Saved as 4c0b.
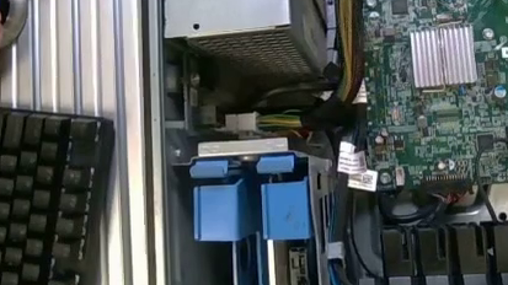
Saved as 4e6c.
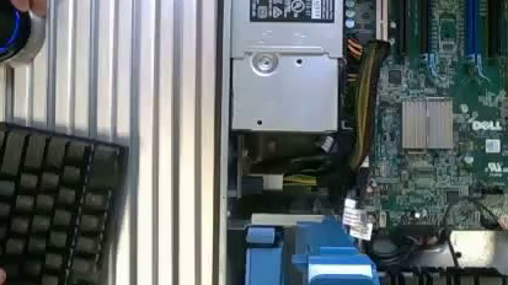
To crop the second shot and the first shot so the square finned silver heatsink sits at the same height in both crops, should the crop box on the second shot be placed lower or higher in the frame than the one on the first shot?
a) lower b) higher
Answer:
a) lower
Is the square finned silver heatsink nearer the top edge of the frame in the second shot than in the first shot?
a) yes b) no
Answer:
b) no
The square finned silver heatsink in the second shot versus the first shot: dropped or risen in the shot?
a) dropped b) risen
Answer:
a) dropped
